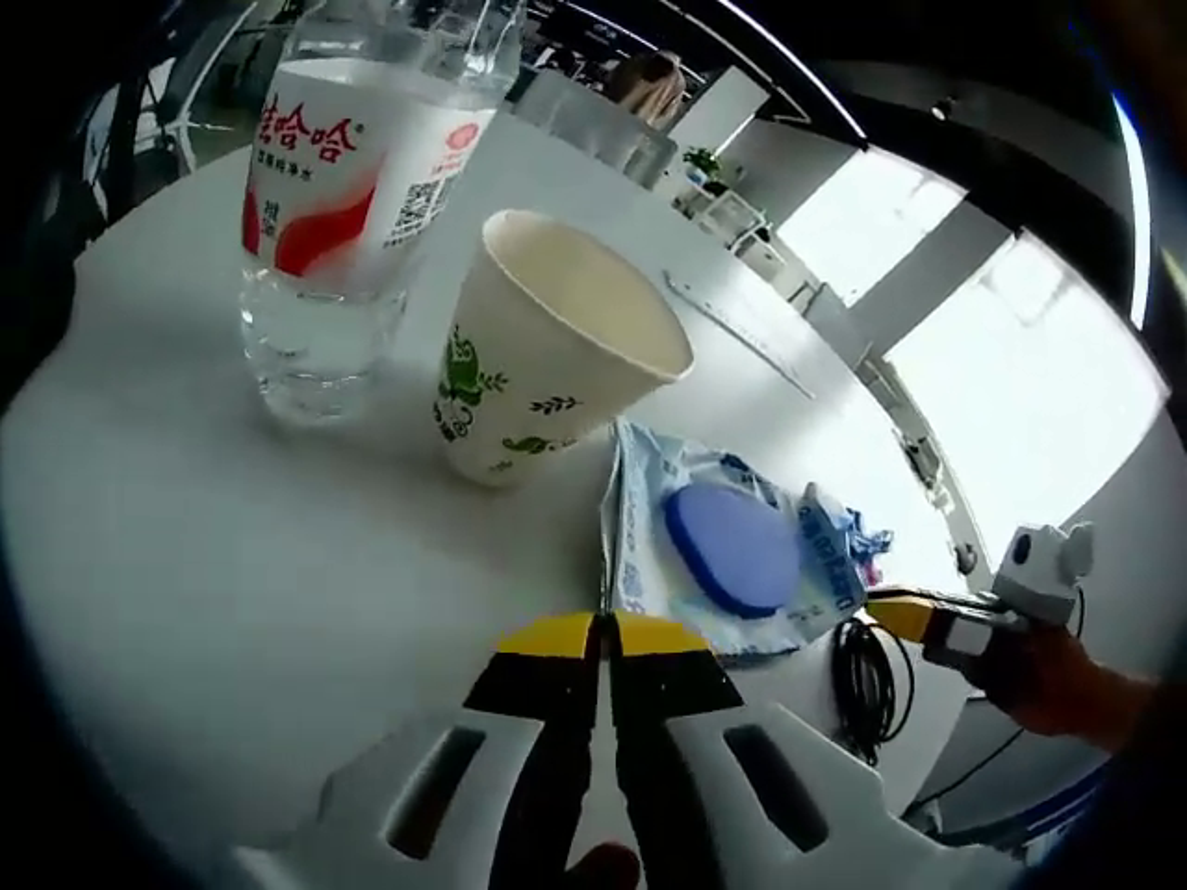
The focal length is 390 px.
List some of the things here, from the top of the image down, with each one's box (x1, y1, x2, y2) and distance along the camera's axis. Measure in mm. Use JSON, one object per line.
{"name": "green potted plant", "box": [683, 148, 721, 182], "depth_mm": 2873}
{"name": "white paper cup", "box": [434, 210, 694, 486], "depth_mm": 85}
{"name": "blue and white packet", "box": [603, 419, 866, 662], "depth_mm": 153}
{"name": "blue oval lid", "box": [662, 484, 801, 619], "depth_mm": 183}
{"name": "black coiled cable", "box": [831, 617, 916, 766], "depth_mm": 190}

